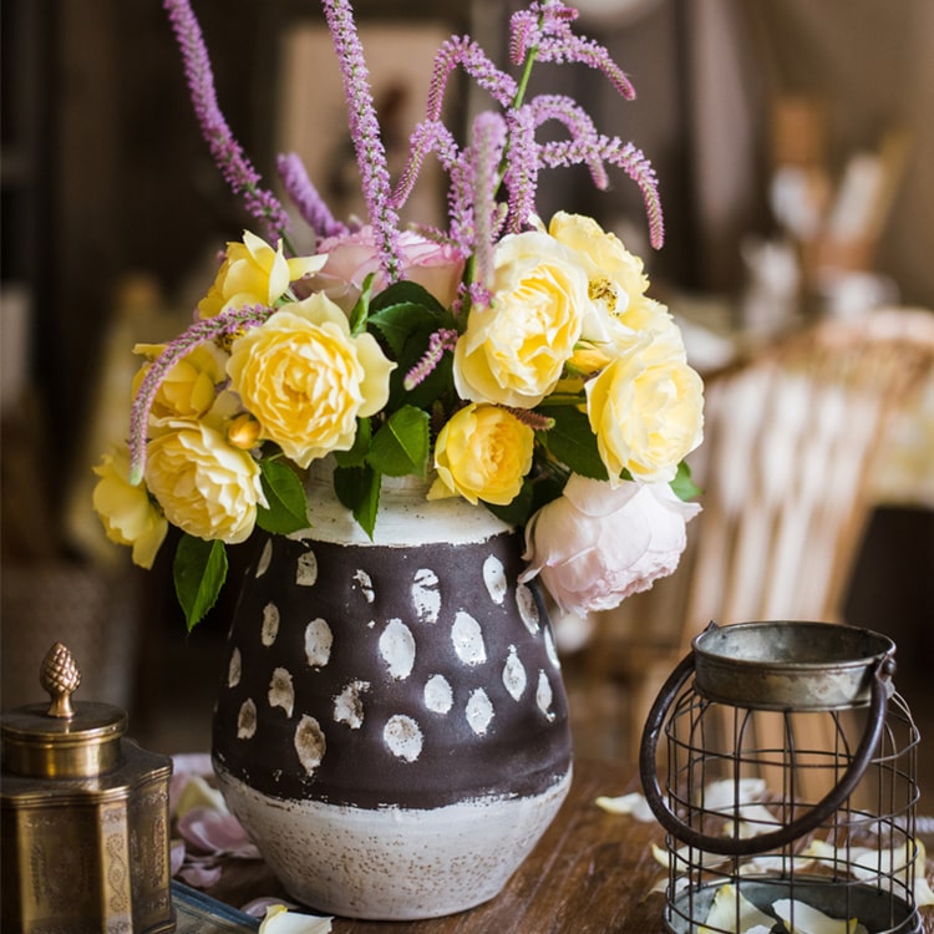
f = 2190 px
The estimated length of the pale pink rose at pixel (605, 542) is one hundred six millimetres.
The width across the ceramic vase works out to one hundred ninety-one millimetres.
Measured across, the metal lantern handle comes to one hundred eighteen millimetres.
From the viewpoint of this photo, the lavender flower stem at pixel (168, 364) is one thousand one hundred twenty millimetres away.
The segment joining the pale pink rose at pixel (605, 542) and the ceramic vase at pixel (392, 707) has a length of one hundred forty-seven millimetres.
